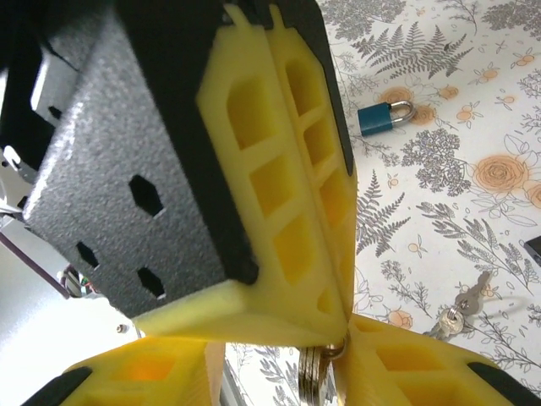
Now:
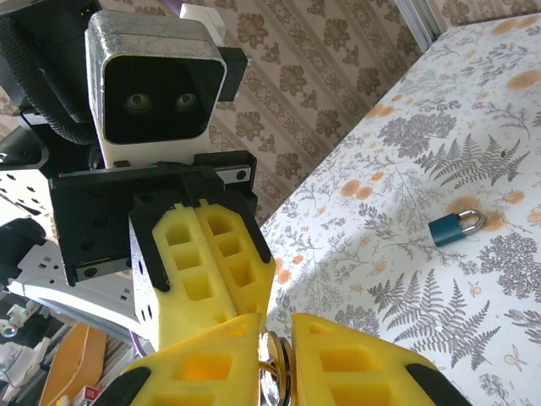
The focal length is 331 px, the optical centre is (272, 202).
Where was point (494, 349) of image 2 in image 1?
[400, 238]
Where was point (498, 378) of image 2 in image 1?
[398, 264]
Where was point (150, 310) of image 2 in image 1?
moved
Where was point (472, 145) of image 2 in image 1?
[417, 34]
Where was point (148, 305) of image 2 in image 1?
moved
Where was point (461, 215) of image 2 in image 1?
[393, 105]
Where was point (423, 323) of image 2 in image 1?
hidden
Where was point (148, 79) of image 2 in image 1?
moved
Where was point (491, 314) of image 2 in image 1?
[404, 205]
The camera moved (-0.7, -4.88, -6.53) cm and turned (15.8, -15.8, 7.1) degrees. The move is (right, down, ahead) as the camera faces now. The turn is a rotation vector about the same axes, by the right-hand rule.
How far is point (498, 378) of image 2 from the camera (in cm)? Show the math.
Match in image 1: (398, 264)
Lens distortion: small
With the camera's turn undone = (398, 264) rotated by (-15.8, 15.8, -7.1) degrees = (555, 360)
Parallax in x = 555 - 498 = 57 px
Pixels from centre = 555 - 272 = 283 px
Depth = (focal length · move right - pixels from centre · move ahead) / parallax = (331 · (-0.7) - 283 · (-6.53)) / 57 = (-231.7 - (-1847.99)) / 57 = 1616.29 / 57 = 28.4 cm
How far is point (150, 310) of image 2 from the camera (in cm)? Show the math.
Match in image 1: it moved, so can't triangulate
Estimated depth ≈ 12.4 cm
